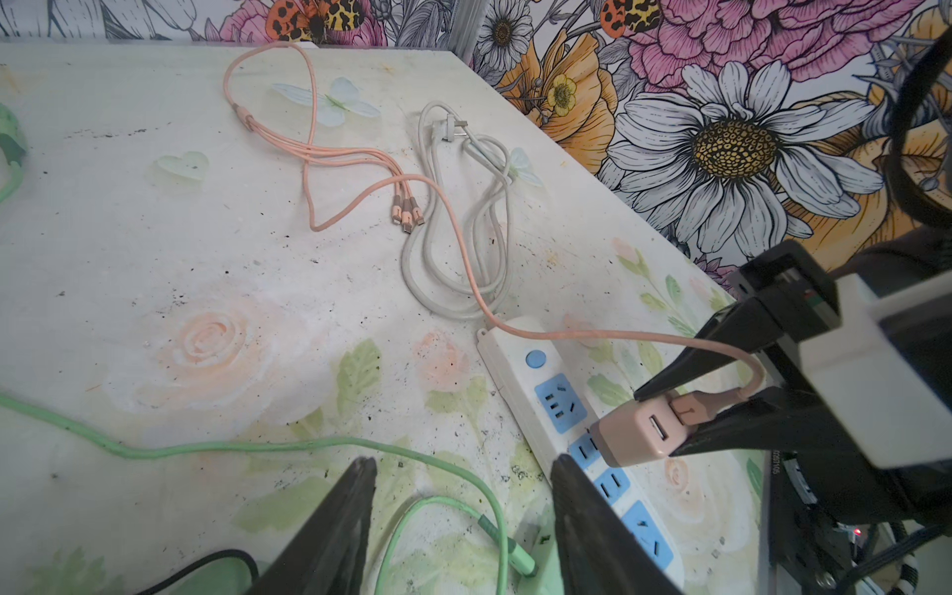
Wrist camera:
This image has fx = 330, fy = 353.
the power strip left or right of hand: right
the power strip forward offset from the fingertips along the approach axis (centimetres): 11
